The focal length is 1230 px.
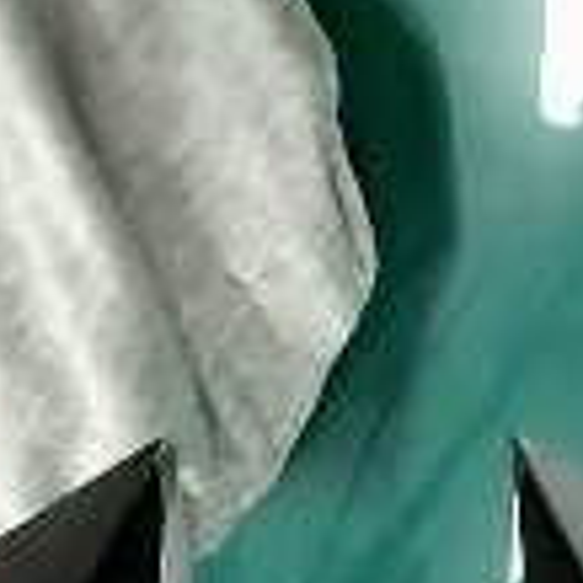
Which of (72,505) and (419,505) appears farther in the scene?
(419,505)

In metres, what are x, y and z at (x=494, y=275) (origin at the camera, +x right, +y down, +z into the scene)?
(0.039, -0.003, 0.233)

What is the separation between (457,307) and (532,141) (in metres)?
0.041

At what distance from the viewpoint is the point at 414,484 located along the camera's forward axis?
27.4 centimetres

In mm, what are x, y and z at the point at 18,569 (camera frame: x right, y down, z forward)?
(-28, 28, 124)

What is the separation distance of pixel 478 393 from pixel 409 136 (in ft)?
0.187

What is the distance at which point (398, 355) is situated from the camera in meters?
0.257

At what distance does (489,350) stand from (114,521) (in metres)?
0.121

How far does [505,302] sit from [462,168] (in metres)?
0.028

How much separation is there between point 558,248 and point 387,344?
4.8 centimetres

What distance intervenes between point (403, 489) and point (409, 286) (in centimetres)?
5.5

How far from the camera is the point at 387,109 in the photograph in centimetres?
22.7

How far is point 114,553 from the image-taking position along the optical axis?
0.449 ft

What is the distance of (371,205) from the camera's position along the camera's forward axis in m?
0.240

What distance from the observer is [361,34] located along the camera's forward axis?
0.728ft

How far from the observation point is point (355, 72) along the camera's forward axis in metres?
0.227

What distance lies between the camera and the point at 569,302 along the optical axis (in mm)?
227

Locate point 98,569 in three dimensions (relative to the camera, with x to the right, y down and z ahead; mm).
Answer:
(-21, 30, 132)

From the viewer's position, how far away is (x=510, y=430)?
0.251m

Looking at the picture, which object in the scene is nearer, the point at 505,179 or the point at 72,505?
the point at 72,505

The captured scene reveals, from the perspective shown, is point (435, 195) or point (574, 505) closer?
point (574, 505)
